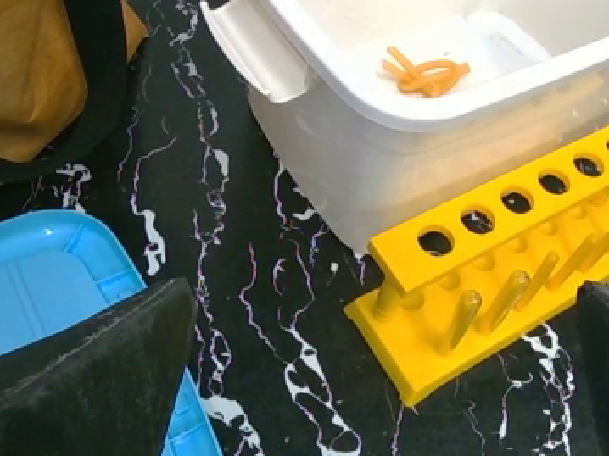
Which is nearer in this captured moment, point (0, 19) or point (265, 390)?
point (0, 19)

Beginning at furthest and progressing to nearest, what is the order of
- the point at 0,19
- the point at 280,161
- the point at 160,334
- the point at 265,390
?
the point at 280,161 → the point at 265,390 → the point at 0,19 → the point at 160,334

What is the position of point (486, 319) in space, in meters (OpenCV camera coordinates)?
(0.117, 0.059, 0.418)

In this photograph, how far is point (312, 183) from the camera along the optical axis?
0.47 meters

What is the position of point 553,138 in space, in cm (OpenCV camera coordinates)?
(17.5, -6.3, 44.6)

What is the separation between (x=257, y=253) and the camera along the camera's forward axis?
18.53 inches

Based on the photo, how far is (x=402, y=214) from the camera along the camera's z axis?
0.43 m

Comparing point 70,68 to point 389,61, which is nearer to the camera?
point 70,68

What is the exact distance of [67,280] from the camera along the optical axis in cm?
44.2

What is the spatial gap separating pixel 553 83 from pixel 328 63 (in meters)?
0.12

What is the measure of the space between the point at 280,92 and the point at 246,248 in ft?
0.47

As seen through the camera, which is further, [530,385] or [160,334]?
[530,385]

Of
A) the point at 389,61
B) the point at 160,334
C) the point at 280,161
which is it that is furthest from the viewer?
the point at 389,61

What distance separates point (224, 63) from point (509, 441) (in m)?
0.37

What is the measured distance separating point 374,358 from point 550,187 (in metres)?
0.18

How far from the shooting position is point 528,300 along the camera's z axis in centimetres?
43.1

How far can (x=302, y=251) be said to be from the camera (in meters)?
0.47

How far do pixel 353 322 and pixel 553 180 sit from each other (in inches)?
7.23

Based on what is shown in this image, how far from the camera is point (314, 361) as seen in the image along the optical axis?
430 millimetres

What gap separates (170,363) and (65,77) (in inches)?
13.62

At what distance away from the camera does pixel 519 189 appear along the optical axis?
403mm

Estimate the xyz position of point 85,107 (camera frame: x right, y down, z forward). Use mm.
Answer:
(-142, -79, 452)

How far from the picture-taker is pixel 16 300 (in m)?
0.43
